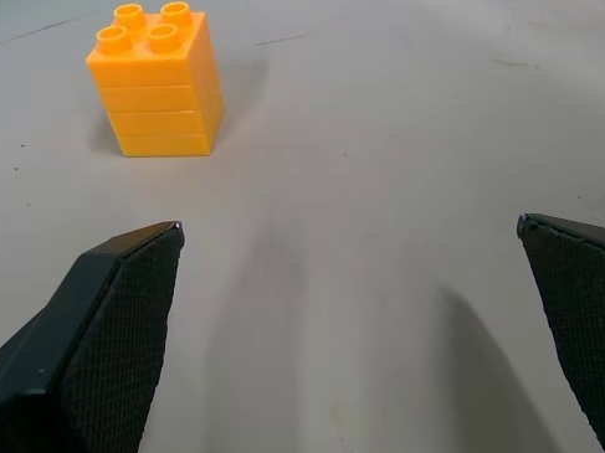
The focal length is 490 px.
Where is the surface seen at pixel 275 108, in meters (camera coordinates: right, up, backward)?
(-0.010, 0.045, -0.186)

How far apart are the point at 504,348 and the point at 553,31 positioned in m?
0.168

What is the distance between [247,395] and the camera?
109mm

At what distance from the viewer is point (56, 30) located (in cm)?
25.2

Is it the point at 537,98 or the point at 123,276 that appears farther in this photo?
the point at 537,98

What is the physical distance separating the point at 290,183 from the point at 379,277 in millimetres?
46

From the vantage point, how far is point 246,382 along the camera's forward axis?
11.1 centimetres

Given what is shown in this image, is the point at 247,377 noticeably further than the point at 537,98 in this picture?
No

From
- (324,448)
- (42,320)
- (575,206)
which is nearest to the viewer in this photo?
(42,320)

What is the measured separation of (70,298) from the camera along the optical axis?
0.066 m

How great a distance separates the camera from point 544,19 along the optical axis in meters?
0.222

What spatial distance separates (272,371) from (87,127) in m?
0.125

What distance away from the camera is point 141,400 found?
3.01 inches

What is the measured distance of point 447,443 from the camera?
0.323 ft

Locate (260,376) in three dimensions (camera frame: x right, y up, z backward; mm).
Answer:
(-9, -34, -111)

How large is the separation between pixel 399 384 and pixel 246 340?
0.120 ft

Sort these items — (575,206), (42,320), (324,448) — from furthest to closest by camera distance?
(575,206) → (324,448) → (42,320)

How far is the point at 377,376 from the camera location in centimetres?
11.0

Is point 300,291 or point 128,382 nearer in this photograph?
point 128,382

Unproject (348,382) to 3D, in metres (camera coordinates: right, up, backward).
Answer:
(0.010, -0.035, -0.109)

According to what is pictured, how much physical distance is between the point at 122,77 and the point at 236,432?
105mm

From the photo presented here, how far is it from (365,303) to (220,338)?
0.036 meters

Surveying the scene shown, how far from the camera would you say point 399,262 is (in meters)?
0.130
